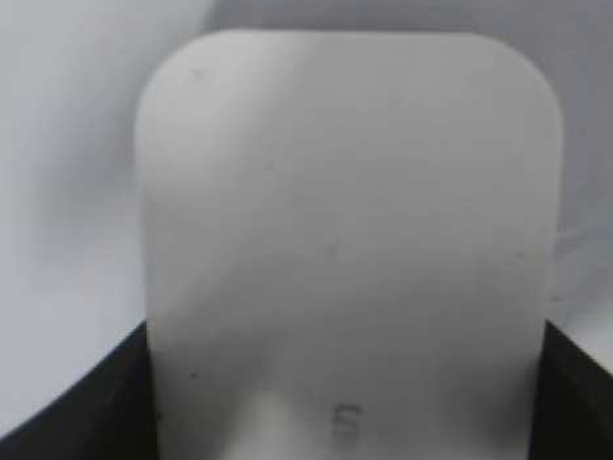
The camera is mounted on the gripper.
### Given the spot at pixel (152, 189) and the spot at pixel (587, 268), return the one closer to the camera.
The spot at pixel (152, 189).

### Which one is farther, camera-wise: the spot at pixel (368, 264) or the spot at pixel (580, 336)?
The spot at pixel (580, 336).

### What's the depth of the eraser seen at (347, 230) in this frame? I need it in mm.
91mm.

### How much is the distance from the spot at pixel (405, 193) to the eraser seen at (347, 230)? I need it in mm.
10mm.

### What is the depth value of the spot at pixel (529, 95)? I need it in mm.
86mm.

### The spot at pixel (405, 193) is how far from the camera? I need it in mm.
89mm.

